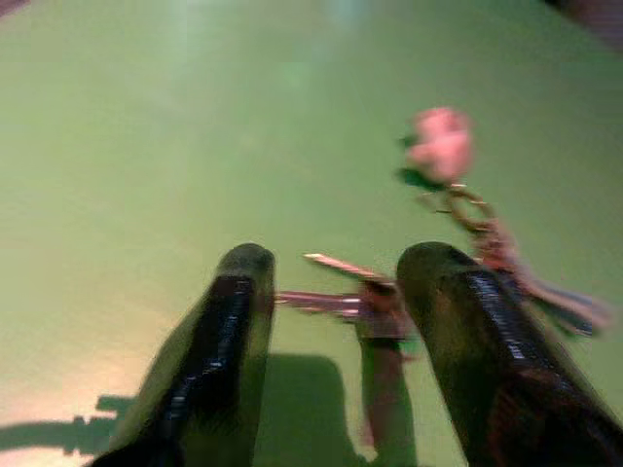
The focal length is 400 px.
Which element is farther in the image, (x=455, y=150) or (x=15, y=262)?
(x=455, y=150)

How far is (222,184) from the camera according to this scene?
0.504ft

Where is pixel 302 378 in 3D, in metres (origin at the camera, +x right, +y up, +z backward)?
(-0.003, -0.046, -0.124)

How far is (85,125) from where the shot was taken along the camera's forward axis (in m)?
0.15

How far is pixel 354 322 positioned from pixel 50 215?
10.6 centimetres

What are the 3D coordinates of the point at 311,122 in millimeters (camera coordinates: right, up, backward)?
(1, 54, -191)

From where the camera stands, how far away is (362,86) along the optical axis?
22.1cm

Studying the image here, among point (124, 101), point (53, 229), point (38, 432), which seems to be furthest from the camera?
point (124, 101)

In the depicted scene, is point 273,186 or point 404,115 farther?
point 404,115

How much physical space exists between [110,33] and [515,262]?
210 millimetres

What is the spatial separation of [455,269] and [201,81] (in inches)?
5.79

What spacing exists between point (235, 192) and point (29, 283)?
7.2 centimetres

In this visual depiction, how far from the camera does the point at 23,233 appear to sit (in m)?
0.12

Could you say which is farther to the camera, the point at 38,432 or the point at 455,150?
the point at 455,150

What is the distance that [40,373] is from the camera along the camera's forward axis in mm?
103

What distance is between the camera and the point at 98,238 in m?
0.13

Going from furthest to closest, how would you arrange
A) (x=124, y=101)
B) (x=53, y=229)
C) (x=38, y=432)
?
(x=124, y=101) → (x=53, y=229) → (x=38, y=432)

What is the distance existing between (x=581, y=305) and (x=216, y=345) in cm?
18.0

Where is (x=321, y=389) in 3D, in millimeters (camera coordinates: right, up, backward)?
(4, -50, -125)

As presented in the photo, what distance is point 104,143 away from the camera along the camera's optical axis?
145 millimetres

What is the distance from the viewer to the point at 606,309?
0.614ft

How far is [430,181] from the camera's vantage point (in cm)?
19.7

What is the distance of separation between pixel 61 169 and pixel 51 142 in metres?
0.01
